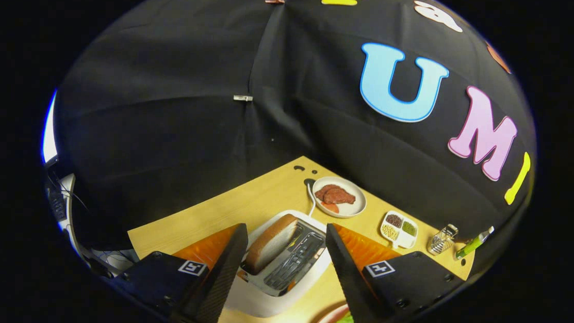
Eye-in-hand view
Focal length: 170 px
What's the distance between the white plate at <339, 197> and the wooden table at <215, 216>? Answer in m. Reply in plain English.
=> Measured point to point, the white plate at <339, 197> and the wooden table at <215, 216> are 0.38 meters apart.
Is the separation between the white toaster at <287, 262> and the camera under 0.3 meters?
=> yes
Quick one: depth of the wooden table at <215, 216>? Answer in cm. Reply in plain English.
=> The z-distance from the camera to the wooden table at <215, 216> is 39 centimeters.
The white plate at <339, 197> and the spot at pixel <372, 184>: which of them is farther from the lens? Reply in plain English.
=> Between the white plate at <339, 197> and the spot at pixel <372, 184>, the greater distance from the camera belongs to the spot at pixel <372, 184>.
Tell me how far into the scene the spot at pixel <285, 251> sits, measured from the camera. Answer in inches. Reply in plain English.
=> Relative to the camera, the spot at pixel <285, 251> sits at a depth of 8 inches.
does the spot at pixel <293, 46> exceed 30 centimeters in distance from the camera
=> yes
